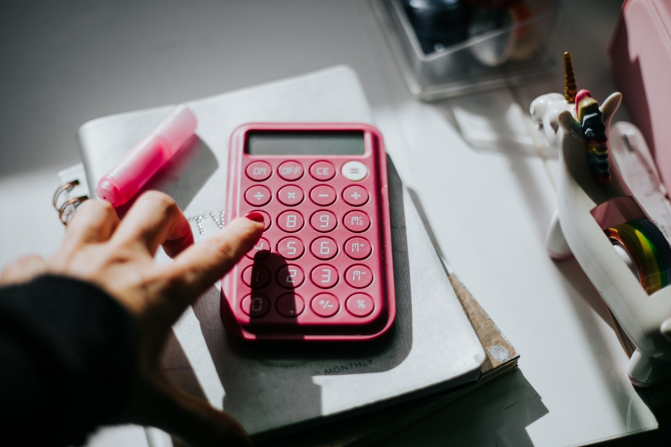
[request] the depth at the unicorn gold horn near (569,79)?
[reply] About 42.6cm.
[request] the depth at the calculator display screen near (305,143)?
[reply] About 48.0cm.
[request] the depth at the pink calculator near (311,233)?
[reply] About 44.5cm.
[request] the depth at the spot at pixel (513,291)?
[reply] About 49.3cm.
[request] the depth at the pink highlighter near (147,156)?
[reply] About 47.1cm.
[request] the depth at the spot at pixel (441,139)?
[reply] About 55.3cm.
